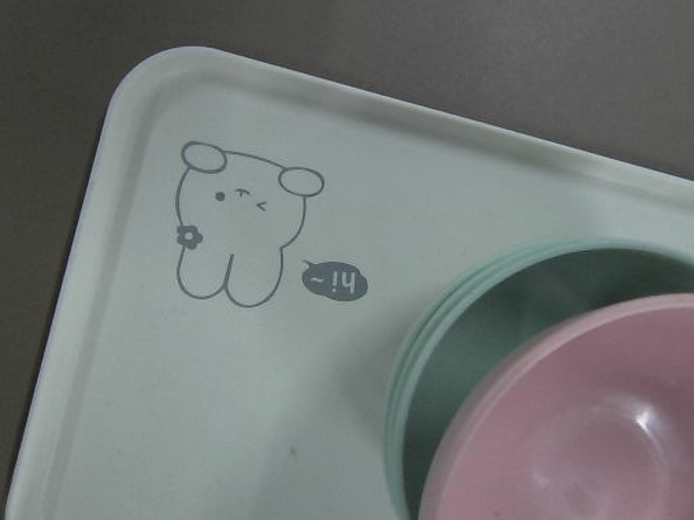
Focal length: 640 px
Q1. Estimate the camera's range to point column 494, row 49. Use mm.
A1. 280 millimeters

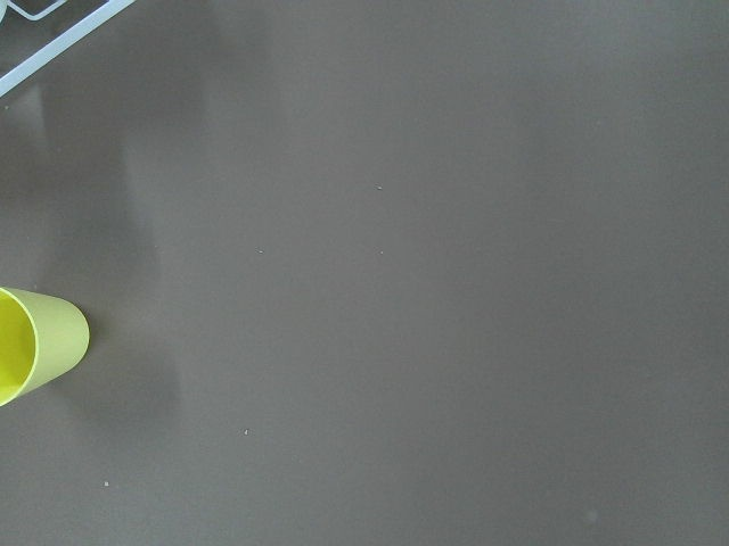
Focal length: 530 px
Q2. Estimate the camera's range to point column 649, row 329. Use mm.
A2. 393 millimeters

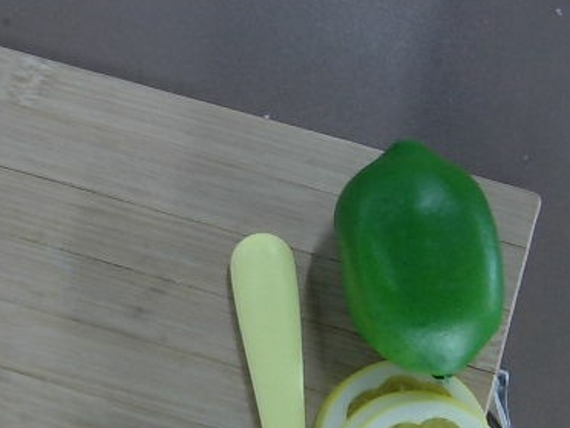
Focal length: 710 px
Q3. Estimate the camera's range to the pale yellow plastic knife seen at column 288, row 416. Use mm.
A3. 234 millimeters

